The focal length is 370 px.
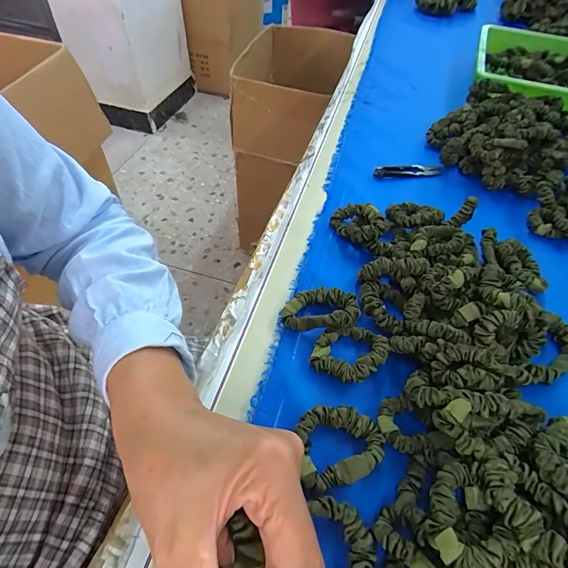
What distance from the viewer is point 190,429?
183mm

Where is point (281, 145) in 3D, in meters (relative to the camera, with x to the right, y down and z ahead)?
(-0.007, -0.364, 0.966)

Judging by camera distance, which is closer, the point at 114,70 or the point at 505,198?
the point at 505,198

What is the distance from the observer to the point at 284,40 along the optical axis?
1141 mm

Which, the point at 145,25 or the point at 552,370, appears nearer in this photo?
the point at 552,370

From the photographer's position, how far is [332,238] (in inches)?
16.93

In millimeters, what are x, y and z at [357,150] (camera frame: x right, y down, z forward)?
(108, -197, 540)

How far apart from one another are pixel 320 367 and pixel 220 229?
1172 millimetres

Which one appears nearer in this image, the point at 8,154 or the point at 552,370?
the point at 8,154

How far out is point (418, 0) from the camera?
3.174 ft

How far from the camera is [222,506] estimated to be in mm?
158

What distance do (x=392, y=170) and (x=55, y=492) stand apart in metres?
0.529

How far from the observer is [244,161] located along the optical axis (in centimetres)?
104.0

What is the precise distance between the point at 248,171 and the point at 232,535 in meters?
0.995

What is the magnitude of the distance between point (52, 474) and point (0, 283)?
7.72 inches

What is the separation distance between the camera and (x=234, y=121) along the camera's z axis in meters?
0.972

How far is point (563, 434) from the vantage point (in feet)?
0.795

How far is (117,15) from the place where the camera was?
138.6 cm

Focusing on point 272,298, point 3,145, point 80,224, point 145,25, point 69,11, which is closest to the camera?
point 3,145

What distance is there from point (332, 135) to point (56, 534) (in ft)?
1.843

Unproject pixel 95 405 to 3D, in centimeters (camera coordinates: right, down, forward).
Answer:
(-18.9, 12.2, 36.8)

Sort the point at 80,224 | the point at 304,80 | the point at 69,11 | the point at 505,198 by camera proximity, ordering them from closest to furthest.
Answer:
the point at 80,224 → the point at 505,198 → the point at 304,80 → the point at 69,11

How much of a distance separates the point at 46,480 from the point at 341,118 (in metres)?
0.594
